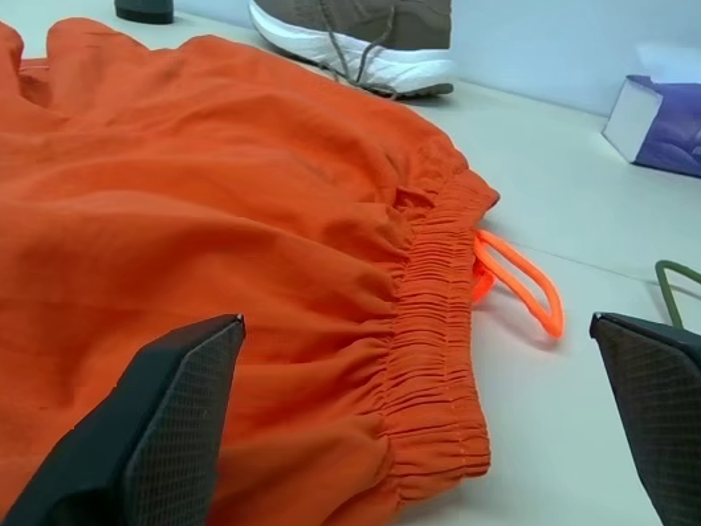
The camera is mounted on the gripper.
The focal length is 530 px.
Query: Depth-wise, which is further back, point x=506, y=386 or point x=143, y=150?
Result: I think point x=143, y=150.
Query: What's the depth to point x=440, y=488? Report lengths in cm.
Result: Roughly 13.0 cm from the viewpoint.
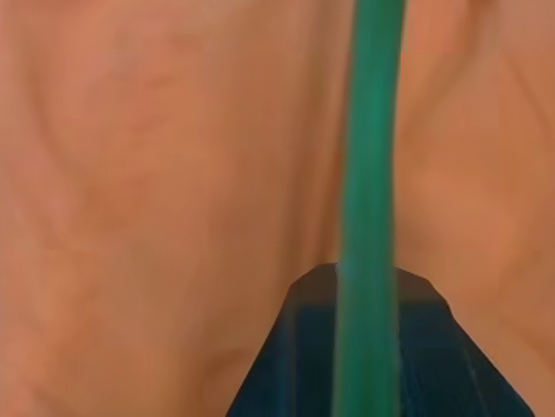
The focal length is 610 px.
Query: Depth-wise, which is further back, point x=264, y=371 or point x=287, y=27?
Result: I think point x=287, y=27.
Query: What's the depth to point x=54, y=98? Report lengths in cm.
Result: Roughly 15.3 cm from the viewpoint.
